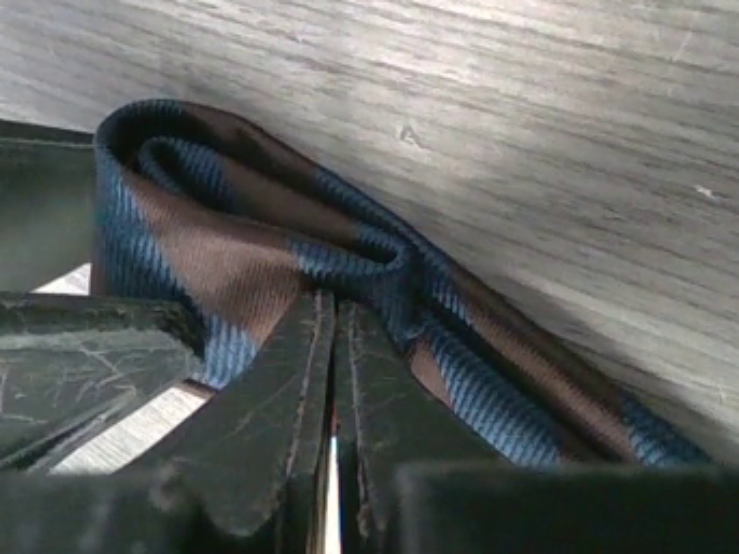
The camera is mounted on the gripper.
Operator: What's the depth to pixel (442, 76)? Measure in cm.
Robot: Approx. 13.4 cm.
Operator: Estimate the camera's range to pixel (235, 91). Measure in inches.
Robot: Approx. 6.5 in.
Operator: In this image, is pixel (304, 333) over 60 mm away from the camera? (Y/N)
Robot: Y.
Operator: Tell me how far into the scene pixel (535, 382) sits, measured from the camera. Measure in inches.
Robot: Approx. 5.6 in.
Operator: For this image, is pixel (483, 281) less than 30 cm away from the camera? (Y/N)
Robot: Y.
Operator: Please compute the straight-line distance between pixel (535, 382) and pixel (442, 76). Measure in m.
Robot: Approx. 0.048 m.
